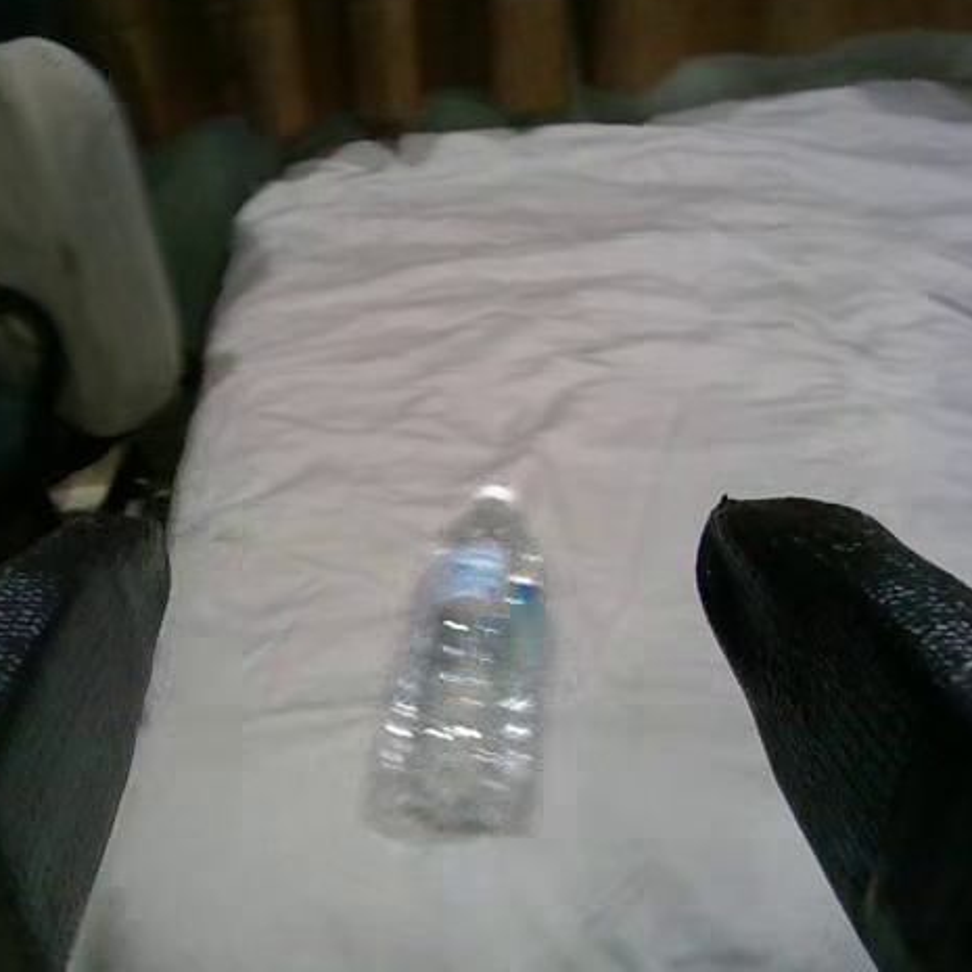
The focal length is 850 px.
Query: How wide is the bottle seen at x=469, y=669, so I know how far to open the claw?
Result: about 73 millimetres
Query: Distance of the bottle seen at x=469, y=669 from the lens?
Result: about 439 millimetres
